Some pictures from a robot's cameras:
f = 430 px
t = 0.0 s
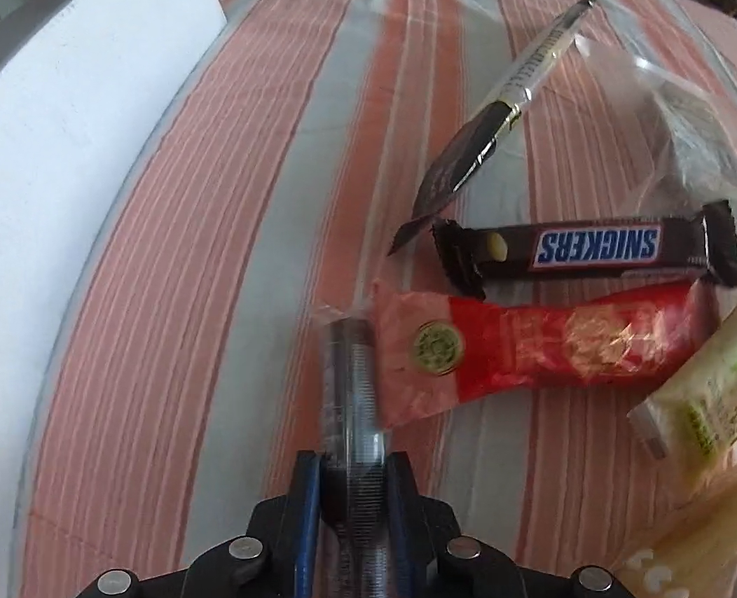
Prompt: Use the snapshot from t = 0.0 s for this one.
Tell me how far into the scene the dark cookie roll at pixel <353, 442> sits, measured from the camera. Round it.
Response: 11 cm

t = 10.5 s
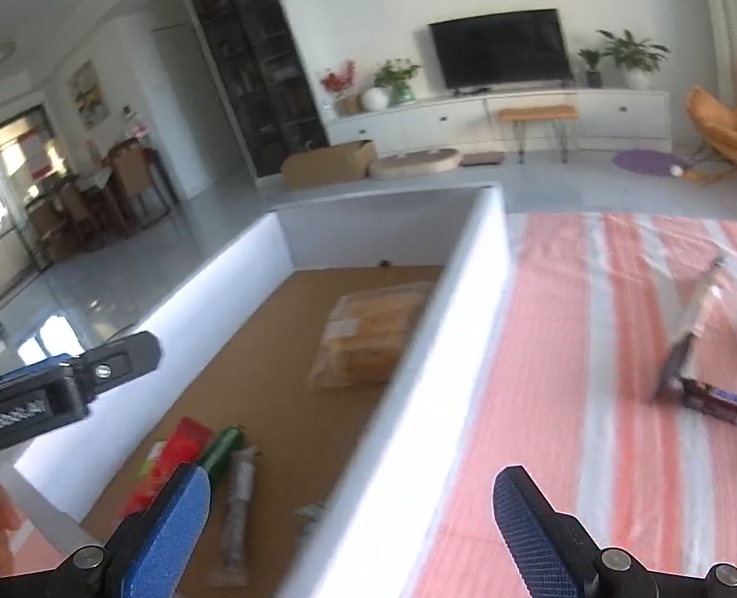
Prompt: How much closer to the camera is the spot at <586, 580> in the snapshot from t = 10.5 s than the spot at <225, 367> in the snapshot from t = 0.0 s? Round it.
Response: 8 cm

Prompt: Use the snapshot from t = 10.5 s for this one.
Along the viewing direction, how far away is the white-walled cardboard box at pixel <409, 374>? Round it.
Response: 22 cm

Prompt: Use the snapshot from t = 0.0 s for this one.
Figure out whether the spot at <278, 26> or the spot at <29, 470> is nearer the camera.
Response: the spot at <29, 470>

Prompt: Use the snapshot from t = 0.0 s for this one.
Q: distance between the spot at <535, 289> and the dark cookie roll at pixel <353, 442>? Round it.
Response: 8 cm

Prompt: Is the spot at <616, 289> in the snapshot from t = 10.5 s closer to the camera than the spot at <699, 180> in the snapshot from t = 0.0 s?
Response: no

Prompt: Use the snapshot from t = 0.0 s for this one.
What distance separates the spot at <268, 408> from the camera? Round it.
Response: 13 cm

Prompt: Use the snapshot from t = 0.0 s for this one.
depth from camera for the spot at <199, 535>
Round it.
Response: 11 cm

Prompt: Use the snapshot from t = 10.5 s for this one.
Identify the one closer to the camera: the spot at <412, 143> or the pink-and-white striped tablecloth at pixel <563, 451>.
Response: the pink-and-white striped tablecloth at pixel <563, 451>

